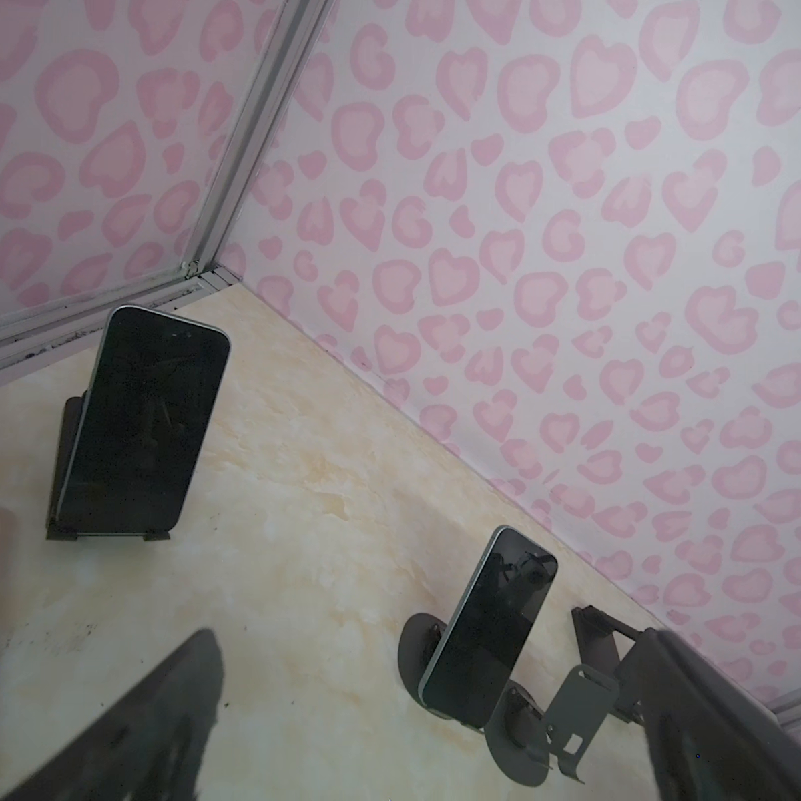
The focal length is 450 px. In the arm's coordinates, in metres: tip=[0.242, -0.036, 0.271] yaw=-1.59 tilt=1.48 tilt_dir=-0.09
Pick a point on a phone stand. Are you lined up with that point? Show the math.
Phone stand: at (514, 721)
Going straight down, the gripper lands: below the picture
Offset right in the picture ≈ 0.294 m
Offset up in the picture ≈ 0.147 m
Picture right, in the arm's axes = (cos(yaw), sin(yaw)) = (cos(-1.59), sin(-1.59)) = (-0.019, -1.000)
Picture up, in the arm's axes = (-sin(yaw), cos(yaw)) = (1.000, -0.019)
Move = offset right × picture right + offset up × picture up = 0.294 × (-0.019, -1.000) + 0.147 × (1.000, -0.019) = (0.141, -0.297) m
Target = tip + move = (0.242, -0.036) + (0.141, -0.297) = (0.383, -0.333) m
Length of the move = √(0.141² + (-0.297)²) = 0.329 m
Lined up (within 0.02 m)? 0.329 ≥ 0.02, so no
